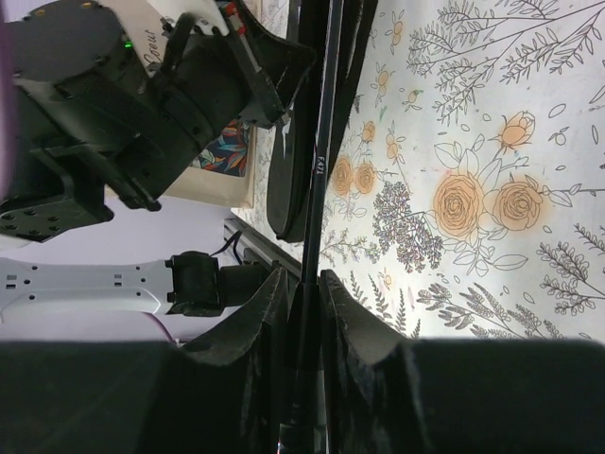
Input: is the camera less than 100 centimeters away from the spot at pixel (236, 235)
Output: Yes
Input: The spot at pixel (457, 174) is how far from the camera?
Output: I'd say 23.1 centimeters.
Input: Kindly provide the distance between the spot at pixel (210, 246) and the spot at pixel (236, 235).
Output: That's roughly 16.2 centimeters.
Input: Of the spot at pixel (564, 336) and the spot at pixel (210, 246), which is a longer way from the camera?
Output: It would be the spot at pixel (210, 246).
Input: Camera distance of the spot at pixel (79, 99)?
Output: 17.7 centimeters.
